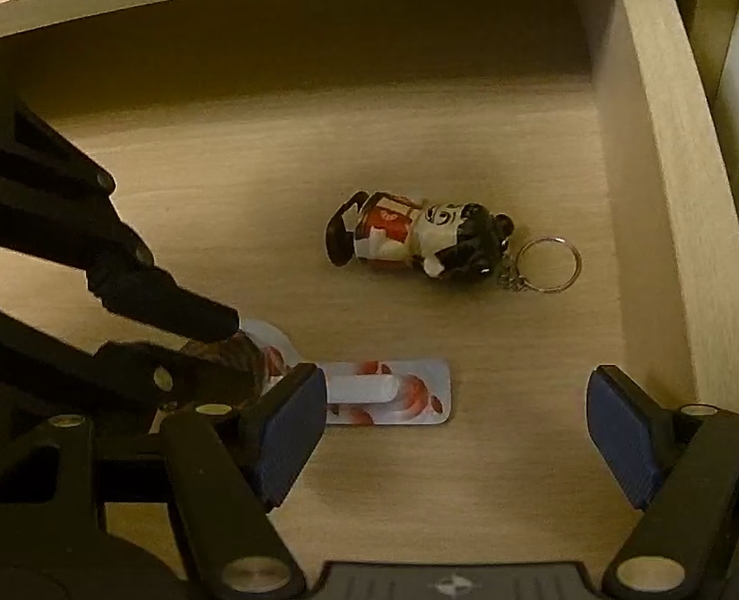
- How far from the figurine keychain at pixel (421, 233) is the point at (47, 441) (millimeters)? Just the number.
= 178
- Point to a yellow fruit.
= yellow fruit not found
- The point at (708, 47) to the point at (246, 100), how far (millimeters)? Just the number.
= 222
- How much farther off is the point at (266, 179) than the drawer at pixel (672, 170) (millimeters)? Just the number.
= 151
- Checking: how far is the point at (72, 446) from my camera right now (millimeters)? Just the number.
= 82
